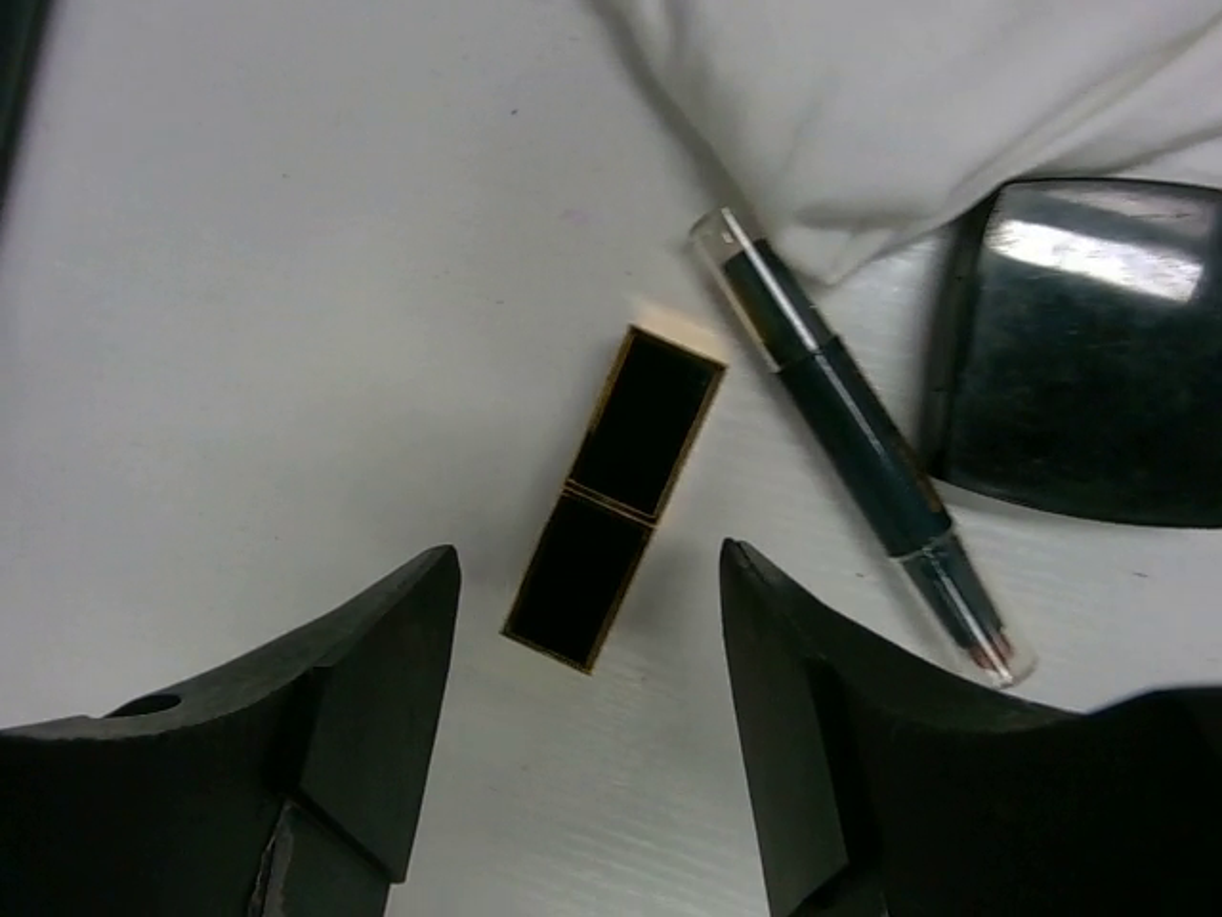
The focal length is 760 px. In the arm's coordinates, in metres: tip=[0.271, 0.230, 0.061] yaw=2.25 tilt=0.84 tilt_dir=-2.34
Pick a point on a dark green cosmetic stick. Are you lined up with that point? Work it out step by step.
Dark green cosmetic stick: pixel (860, 449)
Spot straight below the gripper: (599, 549)
Offset right in the picture ≈ 0.056 m
Offset up in the picture ≈ 0.020 m
Picture right, in the arm's axes = (cos(yaw), sin(yaw)) = (cos(2.25), sin(2.25)) = (-0.628, 0.778)
Picture up, in the arm's axes = (-sin(yaw), cos(yaw)) = (-0.778, -0.628)
Move = offset right * picture right + offset up * picture up = 0.056 * (-0.628, 0.778) + 0.020 * (-0.778, -0.628) = (-0.051, 0.031) m
Goal = tip + move = (0.271, 0.230) + (-0.051, 0.031) = (0.220, 0.261) m
Length of the move = sqrt((-0.051)^2 + 0.031^2) = 0.060 m
Lined up (within 0.02 m)? 0.060 >= 0.02, so no
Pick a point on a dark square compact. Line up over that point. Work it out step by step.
Dark square compact: pixel (1079, 352)
Spot straight below the gripper: (599, 549)
Offset right in the picture ≈ 0.096 m
Offset up in the picture ≈ 0.039 m
Picture right, in the arm's axes = (cos(yaw), sin(yaw)) = (cos(2.25), sin(2.25)) = (-0.628, 0.778)
Picture up, in the arm's axes = (-sin(yaw), cos(yaw)) = (-0.778, -0.628)
Move = offset right * picture right + offset up * picture up = 0.096 * (-0.628, 0.778) + 0.039 * (-0.778, -0.628) = (-0.091, 0.050) m
Goal = tip + move = (0.271, 0.230) + (-0.091, 0.050) = (0.180, 0.280) m
Length of the move = sqrt((-0.091)^2 + 0.050^2) = 0.104 m
Already lined up (within 0.02 m)? 0.104 >= 0.02, so no
